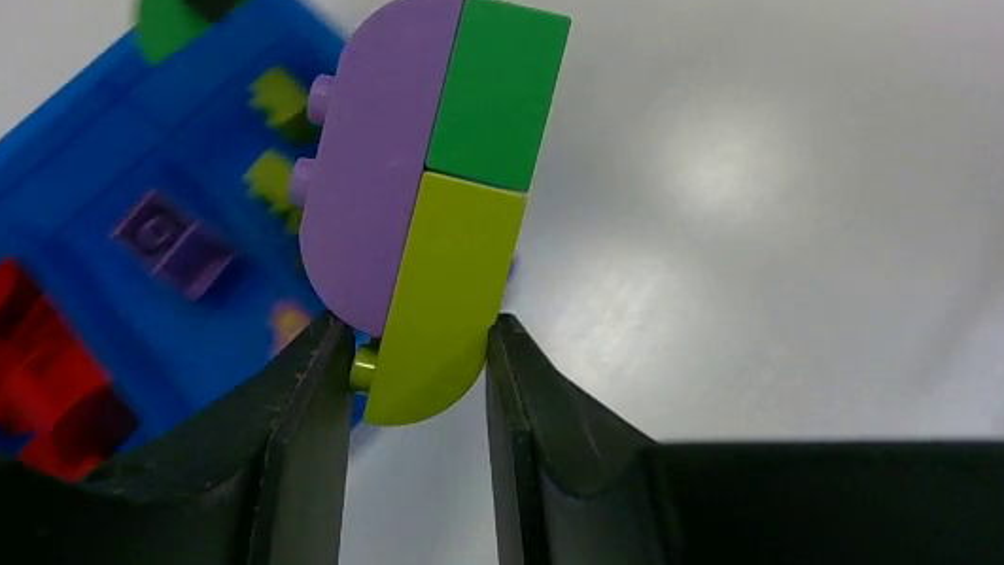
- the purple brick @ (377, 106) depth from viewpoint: 5.1 in.
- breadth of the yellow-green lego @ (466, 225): 0.7 in.
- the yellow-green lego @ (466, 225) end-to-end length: 1.8 in.
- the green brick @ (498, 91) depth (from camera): 5.1 in.
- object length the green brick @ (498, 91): 1.2 in.
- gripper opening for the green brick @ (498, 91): 0.7 in.
